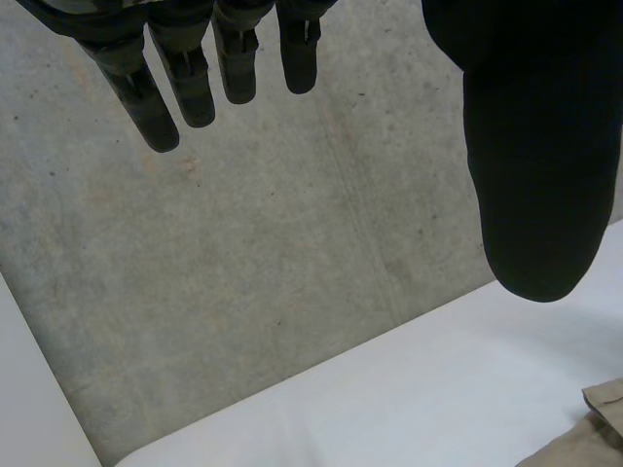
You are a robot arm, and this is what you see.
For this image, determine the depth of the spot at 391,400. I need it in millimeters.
It's about 550mm away.
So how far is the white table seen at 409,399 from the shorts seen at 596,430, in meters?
approx 0.224m
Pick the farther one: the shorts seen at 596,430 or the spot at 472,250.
Farther: the spot at 472,250
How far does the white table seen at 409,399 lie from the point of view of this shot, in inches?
Somewhere near 21.3in.
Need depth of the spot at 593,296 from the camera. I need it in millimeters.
About 633mm.
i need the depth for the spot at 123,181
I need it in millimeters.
The spot at 123,181 sits about 608mm away.
